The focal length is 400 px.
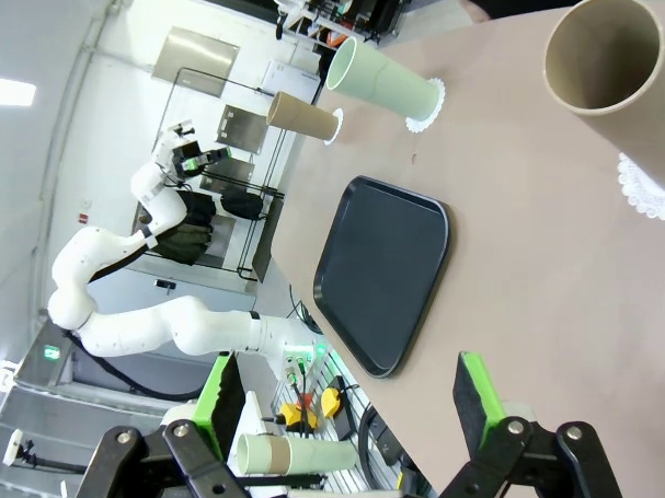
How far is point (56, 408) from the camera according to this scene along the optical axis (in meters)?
2.832

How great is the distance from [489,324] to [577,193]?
16.7 cm

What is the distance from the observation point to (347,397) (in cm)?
87.5

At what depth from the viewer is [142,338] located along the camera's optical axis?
2.793ft

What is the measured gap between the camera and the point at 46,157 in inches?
127.70

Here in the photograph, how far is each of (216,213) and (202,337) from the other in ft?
11.707

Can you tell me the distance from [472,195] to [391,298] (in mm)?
194

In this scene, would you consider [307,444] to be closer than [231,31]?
Yes

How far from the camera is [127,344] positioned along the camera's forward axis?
83.4 centimetres

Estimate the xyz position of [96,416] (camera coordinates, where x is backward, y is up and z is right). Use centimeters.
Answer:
(-301.3, -155.1, -221.2)

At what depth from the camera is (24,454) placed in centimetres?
47.0

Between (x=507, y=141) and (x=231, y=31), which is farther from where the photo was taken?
(x=231, y=31)

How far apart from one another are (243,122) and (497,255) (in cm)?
414.2

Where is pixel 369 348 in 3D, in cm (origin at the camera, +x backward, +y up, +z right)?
(-59.1, -15.2, 5.7)

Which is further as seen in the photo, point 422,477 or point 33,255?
point 33,255

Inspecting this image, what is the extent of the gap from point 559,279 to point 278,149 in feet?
13.895

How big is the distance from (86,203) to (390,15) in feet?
11.714

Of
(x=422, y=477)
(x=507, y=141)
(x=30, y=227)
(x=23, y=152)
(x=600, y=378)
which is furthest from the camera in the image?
(x=30, y=227)

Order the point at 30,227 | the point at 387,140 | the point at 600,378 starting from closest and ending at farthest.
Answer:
1. the point at 600,378
2. the point at 387,140
3. the point at 30,227

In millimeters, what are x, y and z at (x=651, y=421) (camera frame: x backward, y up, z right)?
(-211, -131, 245)

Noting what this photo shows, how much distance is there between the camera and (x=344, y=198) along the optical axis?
0.766 m

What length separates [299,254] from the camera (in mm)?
952

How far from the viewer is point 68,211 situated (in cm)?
370.5
